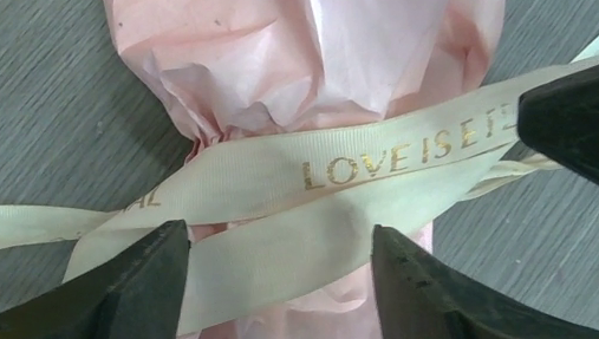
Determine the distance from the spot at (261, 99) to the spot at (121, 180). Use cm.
9 centimetres
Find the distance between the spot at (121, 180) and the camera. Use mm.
203 millimetres
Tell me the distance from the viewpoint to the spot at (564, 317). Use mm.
239 millimetres
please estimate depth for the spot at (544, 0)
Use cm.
24 centimetres
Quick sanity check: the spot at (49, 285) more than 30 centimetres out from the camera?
No
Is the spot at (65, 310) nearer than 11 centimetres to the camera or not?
Yes
